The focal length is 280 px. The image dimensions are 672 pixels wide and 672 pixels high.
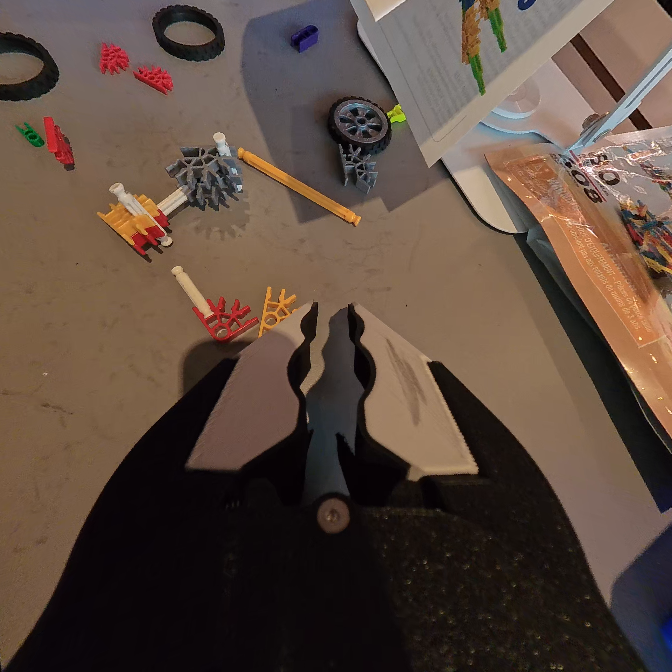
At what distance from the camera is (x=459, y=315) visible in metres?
0.174

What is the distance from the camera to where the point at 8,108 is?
162mm

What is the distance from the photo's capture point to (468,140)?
211 millimetres

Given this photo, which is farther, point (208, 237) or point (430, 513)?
point (208, 237)

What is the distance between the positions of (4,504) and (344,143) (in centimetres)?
25.5

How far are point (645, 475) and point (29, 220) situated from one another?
1.213 feet

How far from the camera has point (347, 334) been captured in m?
0.159

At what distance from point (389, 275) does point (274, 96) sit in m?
0.153

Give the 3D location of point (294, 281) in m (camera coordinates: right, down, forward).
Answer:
(-0.024, -0.032, 0.163)

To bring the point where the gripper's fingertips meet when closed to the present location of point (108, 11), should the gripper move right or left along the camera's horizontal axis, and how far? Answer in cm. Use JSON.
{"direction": "left", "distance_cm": 15.6}

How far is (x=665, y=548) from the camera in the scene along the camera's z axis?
154mm

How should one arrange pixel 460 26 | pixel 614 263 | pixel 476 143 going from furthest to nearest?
pixel 476 143, pixel 614 263, pixel 460 26

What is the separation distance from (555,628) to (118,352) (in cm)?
17.2

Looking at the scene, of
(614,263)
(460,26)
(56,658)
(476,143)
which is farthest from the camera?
(476,143)

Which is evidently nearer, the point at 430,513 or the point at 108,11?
the point at 430,513

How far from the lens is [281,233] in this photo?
0.170m

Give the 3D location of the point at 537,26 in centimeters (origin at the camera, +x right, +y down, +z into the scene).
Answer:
(7.5, -11.5, 10.5)

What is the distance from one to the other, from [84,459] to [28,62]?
0.239 metres

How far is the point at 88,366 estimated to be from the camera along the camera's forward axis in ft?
0.439

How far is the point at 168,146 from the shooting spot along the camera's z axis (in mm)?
173

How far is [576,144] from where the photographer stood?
0.697 feet

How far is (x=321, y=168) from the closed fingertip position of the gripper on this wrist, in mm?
103

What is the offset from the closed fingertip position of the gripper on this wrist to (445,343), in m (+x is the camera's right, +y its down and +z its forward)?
(0.064, 0.020, 0.015)

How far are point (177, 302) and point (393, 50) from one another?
17.2 cm

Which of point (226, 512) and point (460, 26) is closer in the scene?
point (226, 512)

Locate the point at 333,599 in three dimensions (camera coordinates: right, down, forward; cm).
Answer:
(0.0, 3.9, 4.2)

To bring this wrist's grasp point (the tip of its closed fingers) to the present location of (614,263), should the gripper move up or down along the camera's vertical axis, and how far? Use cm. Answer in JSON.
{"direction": "up", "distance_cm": 3.0}
